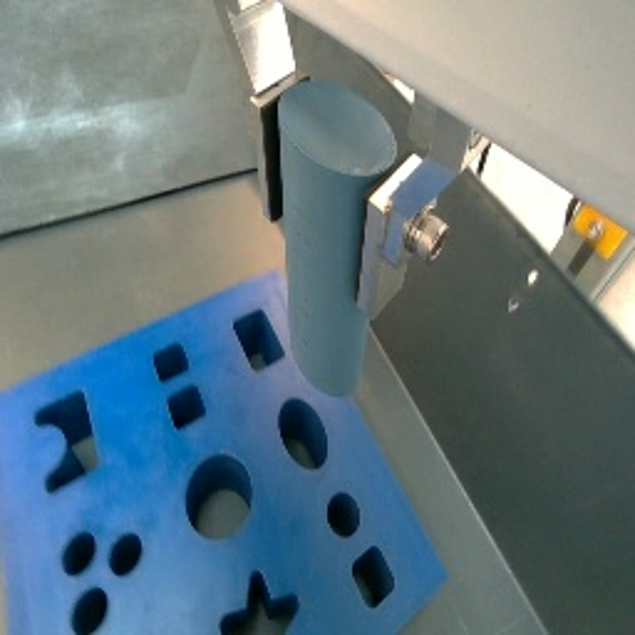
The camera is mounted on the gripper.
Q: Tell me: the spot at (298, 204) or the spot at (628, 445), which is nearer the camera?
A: the spot at (298, 204)
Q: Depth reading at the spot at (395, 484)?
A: about 270 mm
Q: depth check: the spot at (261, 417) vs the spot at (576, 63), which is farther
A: the spot at (261, 417)
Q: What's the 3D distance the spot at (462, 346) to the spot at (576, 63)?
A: about 281 mm
